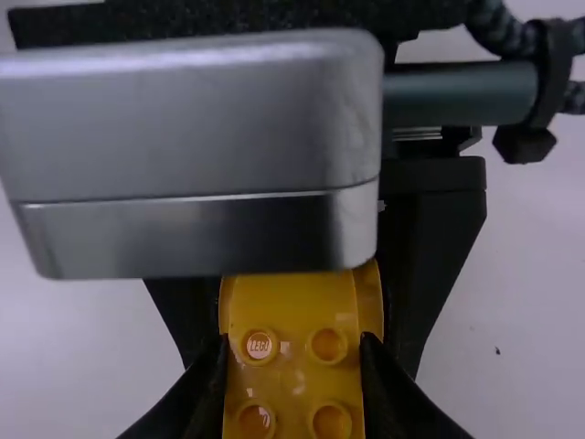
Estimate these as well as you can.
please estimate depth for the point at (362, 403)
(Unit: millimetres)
80 millimetres.
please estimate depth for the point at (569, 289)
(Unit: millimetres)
142 millimetres.
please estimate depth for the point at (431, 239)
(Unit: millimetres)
93 millimetres.
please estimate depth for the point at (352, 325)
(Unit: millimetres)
86 millimetres.
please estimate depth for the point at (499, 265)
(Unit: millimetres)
149 millimetres.
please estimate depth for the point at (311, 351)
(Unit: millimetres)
81 millimetres.
